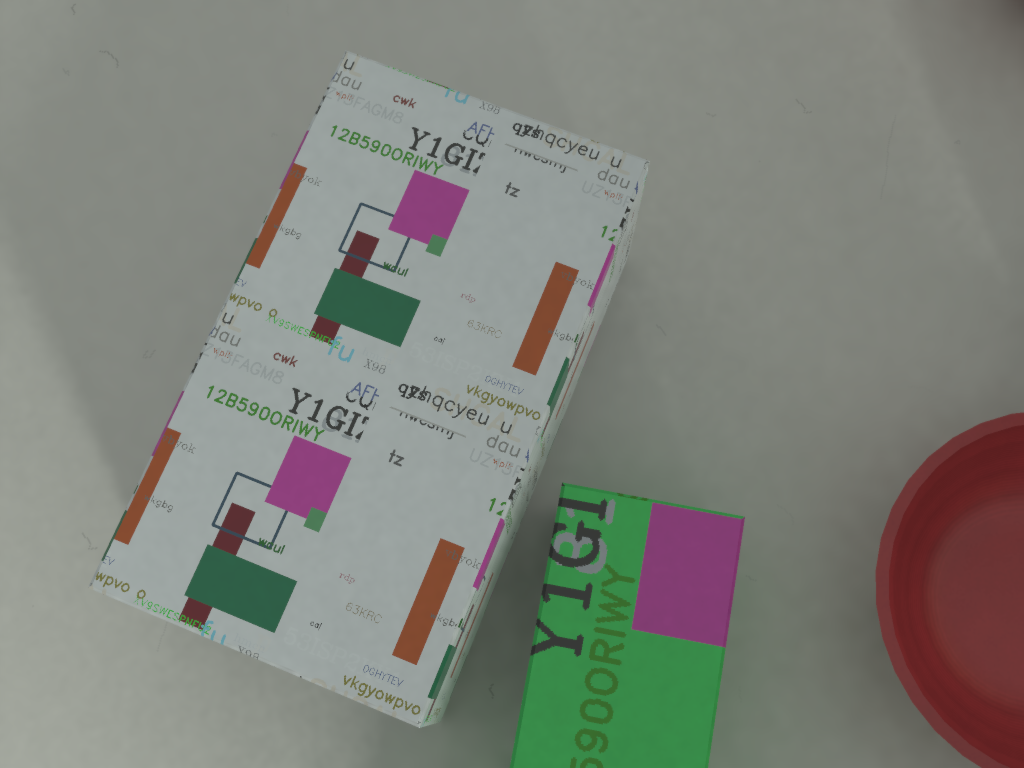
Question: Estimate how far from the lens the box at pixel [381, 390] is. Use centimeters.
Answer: 26.2 cm

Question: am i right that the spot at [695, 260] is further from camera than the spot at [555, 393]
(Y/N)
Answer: Y

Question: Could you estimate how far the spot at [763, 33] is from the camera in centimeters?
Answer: 34.8 cm

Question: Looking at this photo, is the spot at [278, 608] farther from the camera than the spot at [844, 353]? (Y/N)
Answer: N

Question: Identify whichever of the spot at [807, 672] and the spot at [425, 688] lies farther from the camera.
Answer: the spot at [807, 672]

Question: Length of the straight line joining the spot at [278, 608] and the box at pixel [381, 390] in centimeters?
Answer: 4.9 cm

